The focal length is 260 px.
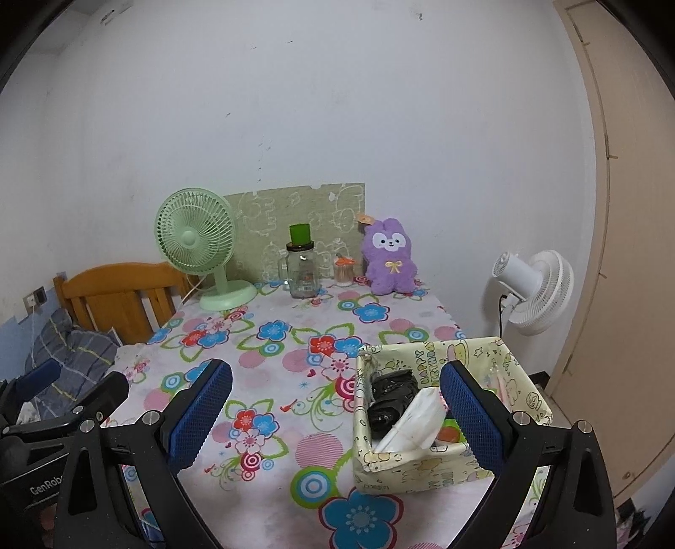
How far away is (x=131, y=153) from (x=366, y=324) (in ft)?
3.111

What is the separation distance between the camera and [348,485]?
8.92 inches

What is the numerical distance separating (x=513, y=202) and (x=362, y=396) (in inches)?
33.76

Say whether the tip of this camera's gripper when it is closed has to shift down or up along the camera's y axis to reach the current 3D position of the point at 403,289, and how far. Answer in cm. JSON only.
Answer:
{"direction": "up", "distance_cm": 3.7}

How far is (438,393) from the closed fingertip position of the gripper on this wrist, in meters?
0.147

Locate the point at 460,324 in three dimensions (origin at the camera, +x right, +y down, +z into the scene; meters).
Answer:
(0.465, 0.130, 0.885)

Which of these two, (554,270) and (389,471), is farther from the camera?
(554,270)

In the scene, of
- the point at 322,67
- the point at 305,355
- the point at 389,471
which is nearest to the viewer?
the point at 389,471

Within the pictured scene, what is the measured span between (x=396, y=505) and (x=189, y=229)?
61.1cm

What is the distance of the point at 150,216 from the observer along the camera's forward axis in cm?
69.6

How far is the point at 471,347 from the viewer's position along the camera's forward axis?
11.67 inches

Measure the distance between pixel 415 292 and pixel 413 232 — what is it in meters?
0.201

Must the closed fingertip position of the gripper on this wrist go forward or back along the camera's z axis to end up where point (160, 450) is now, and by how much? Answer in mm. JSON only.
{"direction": "back", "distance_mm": 79}

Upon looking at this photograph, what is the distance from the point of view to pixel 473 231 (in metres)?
0.753

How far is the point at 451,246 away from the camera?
0.772 meters

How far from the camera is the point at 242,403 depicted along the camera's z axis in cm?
34.8

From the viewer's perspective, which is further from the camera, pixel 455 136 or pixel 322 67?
pixel 455 136

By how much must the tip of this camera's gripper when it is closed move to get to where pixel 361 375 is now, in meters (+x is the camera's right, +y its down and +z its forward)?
(0.026, 0.053, 0.132)

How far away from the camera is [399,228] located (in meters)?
0.708

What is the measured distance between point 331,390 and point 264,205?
0.564 meters

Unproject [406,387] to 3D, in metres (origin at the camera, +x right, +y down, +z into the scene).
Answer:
(0.075, 0.102, 0.251)

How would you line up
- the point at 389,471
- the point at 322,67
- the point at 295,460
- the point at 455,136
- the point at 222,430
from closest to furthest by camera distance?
1. the point at 389,471
2. the point at 295,460
3. the point at 222,430
4. the point at 322,67
5. the point at 455,136

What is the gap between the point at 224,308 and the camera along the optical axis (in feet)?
2.104

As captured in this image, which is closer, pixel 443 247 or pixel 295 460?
pixel 295 460

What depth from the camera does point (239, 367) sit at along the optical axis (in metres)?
0.426

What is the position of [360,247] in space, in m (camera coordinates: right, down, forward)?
(0.070, -0.117, 0.715)

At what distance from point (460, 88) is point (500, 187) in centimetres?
35.6
